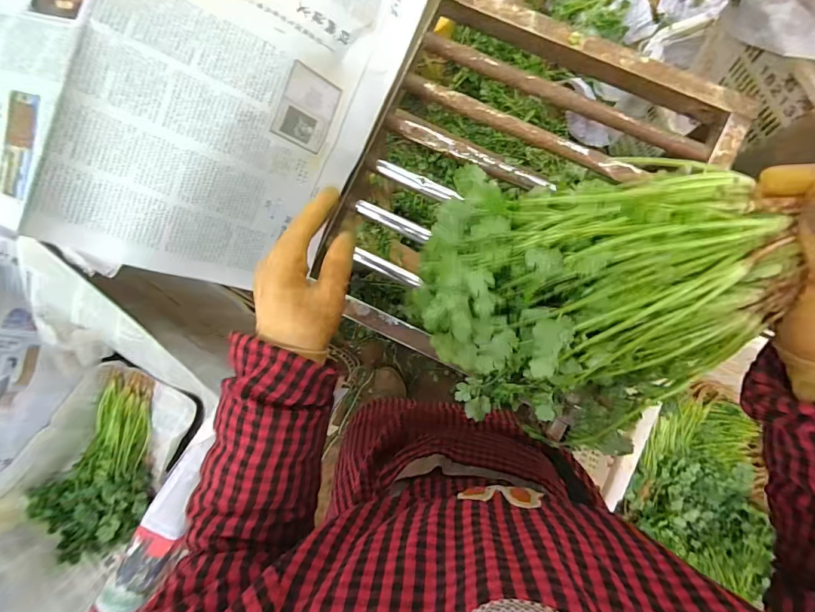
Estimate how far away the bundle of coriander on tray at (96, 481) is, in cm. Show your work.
Opposite edges: (154, 383), (48, 533)
Physical size ≈ 31.9 cm
Apparent size = √((154 - 48)² + (533 - 383)²) = 184 px
Focal length ≈ 400 px
Distance = focal length × physical size / apparent size = 400 × 31.9 / 184 = 69.3 cm
